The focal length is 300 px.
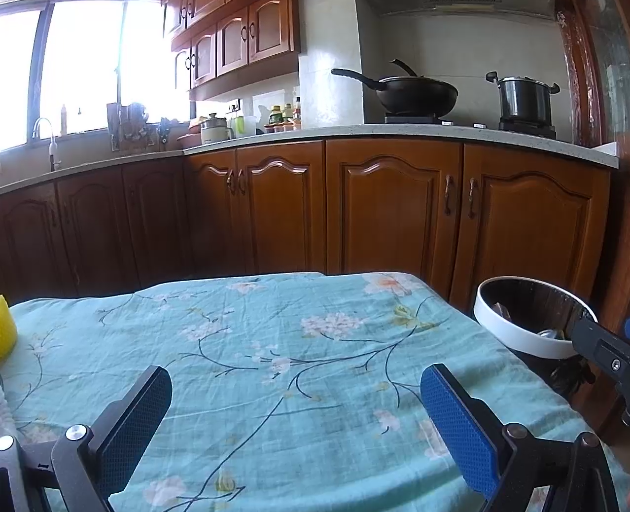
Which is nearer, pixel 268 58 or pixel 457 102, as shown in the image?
pixel 457 102

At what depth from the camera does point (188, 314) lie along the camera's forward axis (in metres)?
0.383

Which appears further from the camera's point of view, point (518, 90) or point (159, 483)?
point (518, 90)

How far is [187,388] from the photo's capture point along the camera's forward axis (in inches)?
9.62

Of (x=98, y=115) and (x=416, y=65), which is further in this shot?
(x=98, y=115)

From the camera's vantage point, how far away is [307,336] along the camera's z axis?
1.095 feet

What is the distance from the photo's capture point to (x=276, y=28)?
3.994 feet

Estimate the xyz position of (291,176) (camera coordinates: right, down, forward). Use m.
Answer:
(-0.084, -0.293, 1.094)

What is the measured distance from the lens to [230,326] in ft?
1.171

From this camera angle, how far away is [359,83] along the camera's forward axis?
1127mm

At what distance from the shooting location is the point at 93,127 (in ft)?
4.647

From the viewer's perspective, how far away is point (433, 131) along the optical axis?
748 millimetres

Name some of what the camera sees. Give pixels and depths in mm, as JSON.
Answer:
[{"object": "pot", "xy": [524, 95], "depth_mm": 715}, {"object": "sink tap", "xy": [51, 147], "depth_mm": 1145}, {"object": "wok", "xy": [410, 91], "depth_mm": 901}, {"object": "teal flowered tablecloth", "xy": [282, 386], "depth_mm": 253}]

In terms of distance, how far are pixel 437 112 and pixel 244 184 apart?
2.708ft

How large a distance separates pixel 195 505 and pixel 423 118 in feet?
3.670

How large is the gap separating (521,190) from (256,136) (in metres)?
0.962

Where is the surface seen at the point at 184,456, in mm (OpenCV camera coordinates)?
(-94, 145, 171)

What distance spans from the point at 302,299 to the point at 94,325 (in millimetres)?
309
